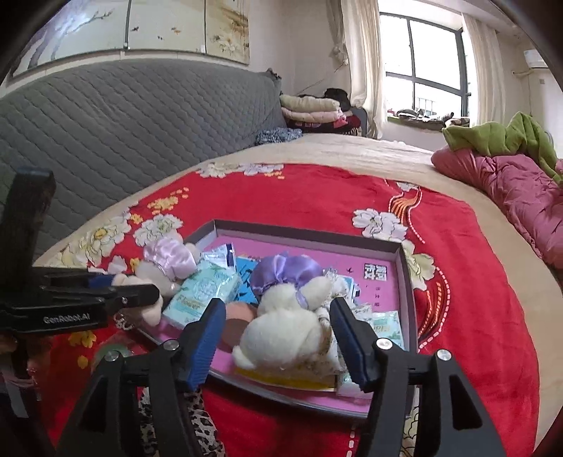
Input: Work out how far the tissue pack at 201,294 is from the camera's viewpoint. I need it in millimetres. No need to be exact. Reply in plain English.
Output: 198 millimetres.
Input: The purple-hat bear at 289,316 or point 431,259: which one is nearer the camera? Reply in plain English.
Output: The purple-hat bear at 289,316 is closest.
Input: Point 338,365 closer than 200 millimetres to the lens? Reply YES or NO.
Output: YES
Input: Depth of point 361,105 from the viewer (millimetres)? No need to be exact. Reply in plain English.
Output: 1980 millimetres, roughly.
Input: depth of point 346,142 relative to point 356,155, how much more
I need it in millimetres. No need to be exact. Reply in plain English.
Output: I'd say 306 millimetres.
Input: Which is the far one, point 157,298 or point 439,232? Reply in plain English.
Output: That would be point 439,232.
